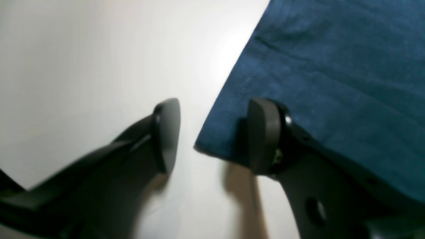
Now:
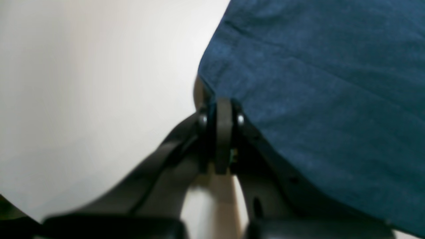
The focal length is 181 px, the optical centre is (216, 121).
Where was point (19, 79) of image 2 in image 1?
[61, 84]
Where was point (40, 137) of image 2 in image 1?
[81, 139]
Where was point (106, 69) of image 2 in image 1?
[142, 77]
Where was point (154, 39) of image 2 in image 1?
[187, 50]
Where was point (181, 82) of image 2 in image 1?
[212, 91]
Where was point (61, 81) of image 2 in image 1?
[101, 87]
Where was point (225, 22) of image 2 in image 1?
[256, 38]
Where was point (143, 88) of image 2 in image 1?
[176, 96]
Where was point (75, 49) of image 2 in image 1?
[113, 58]
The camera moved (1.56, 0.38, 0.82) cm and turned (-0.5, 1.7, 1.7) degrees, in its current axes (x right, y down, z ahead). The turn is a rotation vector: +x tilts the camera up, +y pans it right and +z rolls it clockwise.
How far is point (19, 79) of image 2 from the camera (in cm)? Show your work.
Same point in image 1: (61, 84)
Lens distortion: too large to triangulate
Depth by eye ≈ 12.1 cm
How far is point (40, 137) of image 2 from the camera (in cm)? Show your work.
Same point in image 1: (81, 139)
Lens distortion: small
With the camera's turn undone = (81, 139) rotated by (0.5, -1.7, -1.7) degrees = (73, 142)
Shift in x = 73 - 40 = 33 px
Pixels from centre = 73 - 216 = -143 px
Depth = (focal length × move right - pixels from centre × move ahead) / shift = (181 × 1.56 - (-143) × 0.82) / 33 = (282.36 - (-117.26)) / 33 = 399.62 / 33 = 12.1 cm
